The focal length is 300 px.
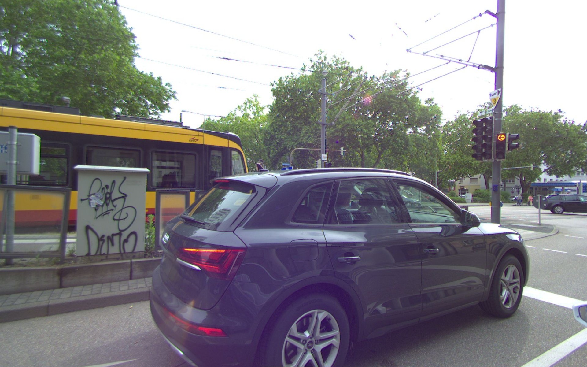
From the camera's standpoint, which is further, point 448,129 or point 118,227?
point 448,129

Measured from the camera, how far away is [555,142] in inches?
2404

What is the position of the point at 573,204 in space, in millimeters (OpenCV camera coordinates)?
(20168, 1278, 21900)

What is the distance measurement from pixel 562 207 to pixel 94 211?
2884cm

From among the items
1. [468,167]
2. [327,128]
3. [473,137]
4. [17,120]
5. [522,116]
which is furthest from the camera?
[468,167]

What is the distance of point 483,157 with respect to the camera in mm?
9958

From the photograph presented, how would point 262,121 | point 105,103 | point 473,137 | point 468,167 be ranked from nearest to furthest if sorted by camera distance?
point 473,137, point 105,103, point 262,121, point 468,167

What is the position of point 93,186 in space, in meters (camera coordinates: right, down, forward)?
(-2.70, 0.01, 4.01)

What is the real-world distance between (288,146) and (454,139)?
5216 cm

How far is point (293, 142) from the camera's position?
43875 mm

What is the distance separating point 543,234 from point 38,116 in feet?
51.1

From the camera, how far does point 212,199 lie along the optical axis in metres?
3.07

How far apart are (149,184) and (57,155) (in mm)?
2434

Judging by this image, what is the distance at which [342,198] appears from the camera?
12.2 feet

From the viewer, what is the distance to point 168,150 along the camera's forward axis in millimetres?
9860

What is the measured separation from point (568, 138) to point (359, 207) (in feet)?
270

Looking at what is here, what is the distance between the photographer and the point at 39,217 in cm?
818

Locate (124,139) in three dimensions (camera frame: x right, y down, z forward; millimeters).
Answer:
(-5275, -1376, 9252)

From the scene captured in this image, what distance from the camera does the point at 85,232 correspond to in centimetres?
396

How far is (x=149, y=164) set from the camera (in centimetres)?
960

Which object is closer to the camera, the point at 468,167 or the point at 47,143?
the point at 47,143

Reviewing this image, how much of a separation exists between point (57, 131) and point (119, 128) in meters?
1.50

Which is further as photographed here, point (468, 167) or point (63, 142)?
point (468, 167)
